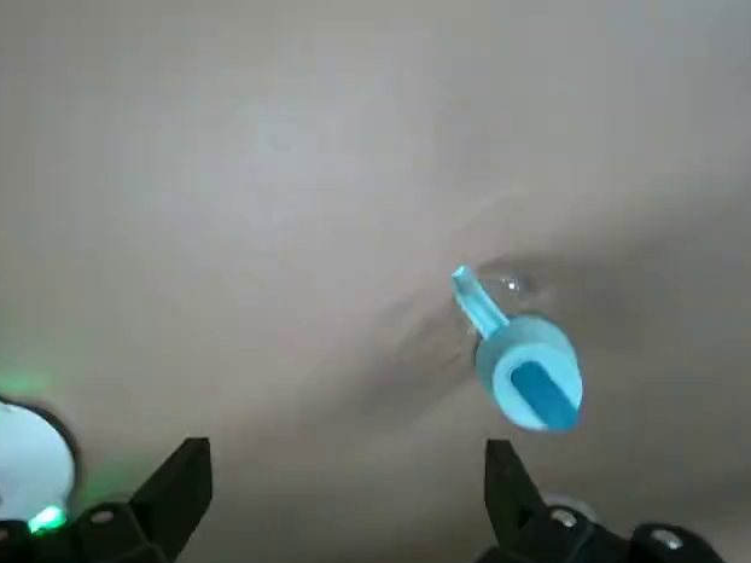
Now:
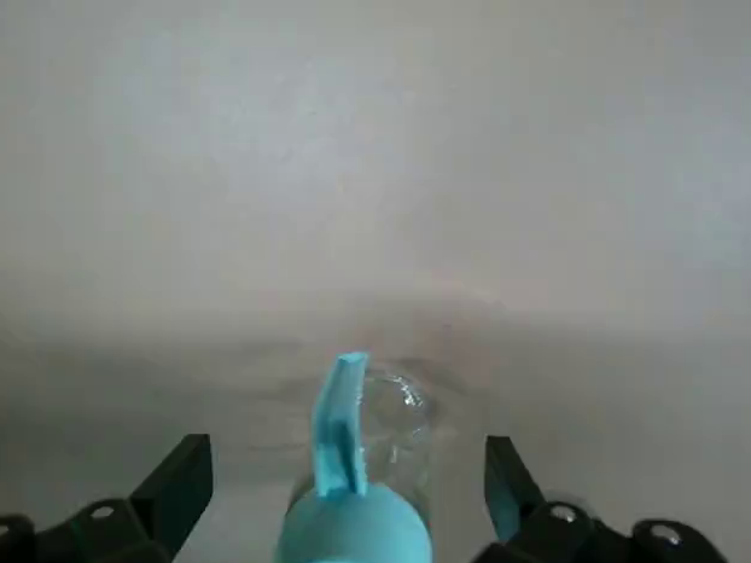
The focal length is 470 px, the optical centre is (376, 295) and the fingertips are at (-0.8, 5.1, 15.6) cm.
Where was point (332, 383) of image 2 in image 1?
[458, 287]
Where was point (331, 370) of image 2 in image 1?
[452, 283]
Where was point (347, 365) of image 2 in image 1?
[458, 278]
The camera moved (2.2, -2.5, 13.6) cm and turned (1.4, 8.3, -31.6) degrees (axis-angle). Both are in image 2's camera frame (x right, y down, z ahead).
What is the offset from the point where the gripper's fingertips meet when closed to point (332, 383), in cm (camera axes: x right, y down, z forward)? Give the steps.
Match in image 1: (458, 287)
Lens distortion: small
Corrected for the turn = (458, 287) rotated by (-1.4, -8.3, 31.6) degrees = (382, 323)
Disparity in y = 323 - 383 = -60 px
Pixels from centre = 323 - 295 = 28 px
Depth = (focal length * move down - pixels from centre * move ahead) / disparity = (470 * (-2.5) - 28 * 13.6) / (-60) = (-1175 - 380.8) / (-60) = -1555.8 / (-60) = 25.9 cm
Right of the camera = (x - centre x) * depth / focal length = (332 - 376) * 25.9 / 470 = -2.4 cm
Down from the camera = (y - centre y) * depth / focal length = (383 - 295) * 25.9 / 470 = 4.8 cm
From the fingertips = (right, down, depth) - fingertips = (-2.4, 4.8, 25.9) - (-0.8, 5.1, 15.6) = (-1.6, -0.3, 10.3) cm
Is that point where the fingertips would close? no
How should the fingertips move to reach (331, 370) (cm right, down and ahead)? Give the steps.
Match in image 1: (452, 283)
Lens distortion: small
Corrected for the turn = (452, 283) rotated by (-1.4, -8.3, 31.6) degrees = (379, 317)
Disparity in y = 317 - 370 = -53 px
Pixels from centre = 317 - 295 = 22 px
Depth = (focal length * move down - pixels from centre * move ahead) / disparity = (470 * (-2.5) - 22 * 13.6) / (-53) = (-1175 - 299.2) / (-53) = -1474.2 / (-53) = 27.8 cm
Right of the camera = (x - centre x) * depth / focal length = (331 - 376) * 27.8 / 470 = -2.7 cm
Down from the camera = (y - centre y) * depth / focal length = (370 - 295) * 27.8 / 470 = 4.4 cm
From the fingertips = (right, down, depth) - fingertips = (-2.7, 4.4, 27.8) - (-0.8, 5.1, 15.6) = (-1.9, -0.7, 12.2) cm
Is that point where the fingertips would close? no
